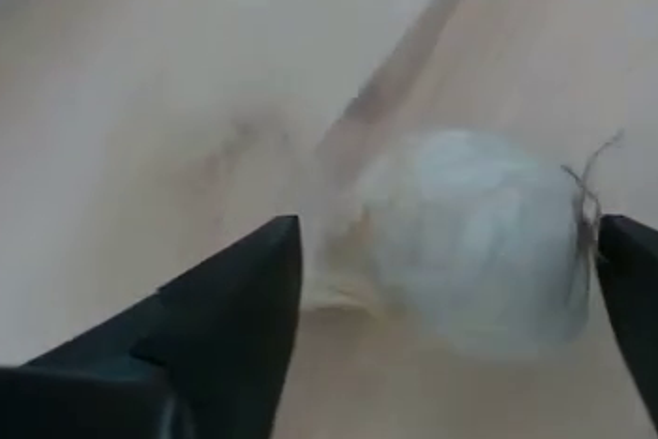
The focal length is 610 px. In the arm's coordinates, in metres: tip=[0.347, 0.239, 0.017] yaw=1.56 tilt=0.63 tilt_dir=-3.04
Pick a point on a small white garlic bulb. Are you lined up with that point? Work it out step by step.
Small white garlic bulb: at (467, 239)
Where the gripper would land if lowered vertically: (450, 247)
Error right in the picture ≈ 0.003 m
Error up in the picture ≈ 0.000 m
Picture right, in the arm's axes = (cos(yaw), sin(yaw)) = (cos(1.56), sin(1.56)) = (0.011, 1.000)
Picture up, in the arm's axes = (-sin(yaw), cos(yaw)) = (-1.000, 0.011)
Move = error right × picture right + error up × picture up = 0.003 × (0.011, 1.000) + 0.000 × (-1.000, 0.011) = (0.000, 0.003) m
Target = tip + move = (0.347, 0.239) + (0.000, 0.003) = (0.347, 0.242) m
Length of the move = √(0.000² + 0.003²) = 0.003 m
Lined up (within 0.02 m)? 0.003 < 0.02, so yes
